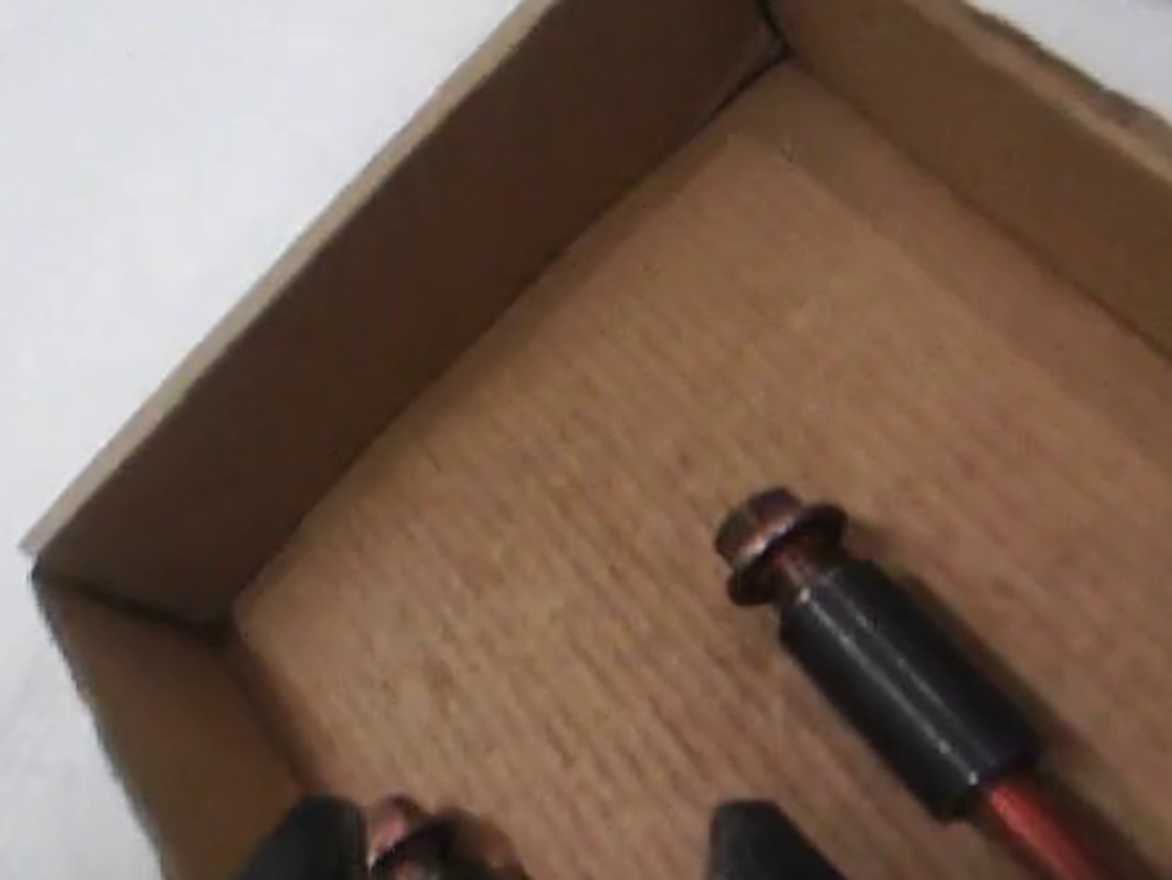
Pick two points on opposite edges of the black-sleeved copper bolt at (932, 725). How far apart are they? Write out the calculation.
Real size ≈ 1.9 cm
Opposite edges: (890, 765), (985, 677)
Size in pixels = √((985 − 890)² + (765 − 677)²) = 129 px
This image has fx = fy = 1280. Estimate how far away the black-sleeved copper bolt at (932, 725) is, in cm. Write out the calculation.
Distance from the camera = focal length × real size / size in pixels = 1280 × 1.9 / 129 = 18.9 cm
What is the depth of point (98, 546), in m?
0.23
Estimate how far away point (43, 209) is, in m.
0.32
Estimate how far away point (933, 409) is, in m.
0.21
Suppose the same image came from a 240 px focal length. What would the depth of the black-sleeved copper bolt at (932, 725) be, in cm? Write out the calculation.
Distance from the camera = focal length × real size / size in pixels = 240 × 1.9 / 129 = 3.5 cm
